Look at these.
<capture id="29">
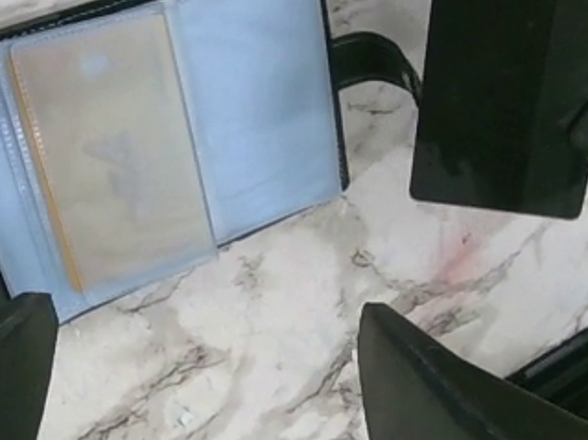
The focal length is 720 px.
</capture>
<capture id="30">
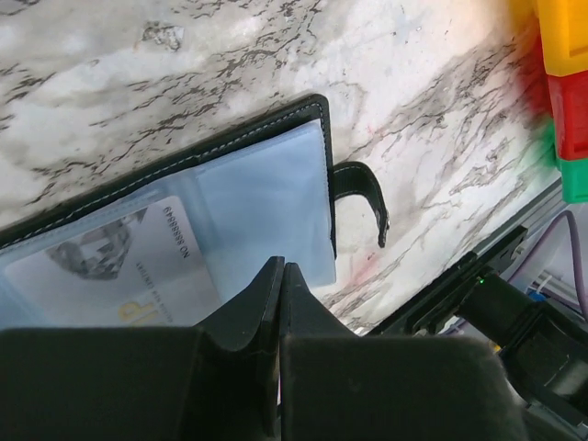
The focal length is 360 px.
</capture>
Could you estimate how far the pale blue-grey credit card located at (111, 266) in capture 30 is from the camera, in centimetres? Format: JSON {"answer_cm": 12.1}
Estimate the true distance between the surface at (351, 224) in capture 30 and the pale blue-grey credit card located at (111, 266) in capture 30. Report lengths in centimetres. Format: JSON {"answer_cm": 13.3}
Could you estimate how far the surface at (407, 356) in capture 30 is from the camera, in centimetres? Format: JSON {"answer_cm": 3.1}
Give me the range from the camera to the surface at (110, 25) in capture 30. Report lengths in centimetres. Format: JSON {"answer_cm": 9.4}
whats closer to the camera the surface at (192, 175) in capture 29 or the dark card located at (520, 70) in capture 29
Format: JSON {"answer": "dark card located at (520, 70) in capture 29"}
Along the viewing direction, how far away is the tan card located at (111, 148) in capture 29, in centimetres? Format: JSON {"answer_cm": 23.6}
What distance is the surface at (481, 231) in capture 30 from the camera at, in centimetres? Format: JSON {"answer_cm": 36.0}
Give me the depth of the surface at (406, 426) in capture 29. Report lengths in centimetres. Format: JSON {"answer_cm": 10.9}
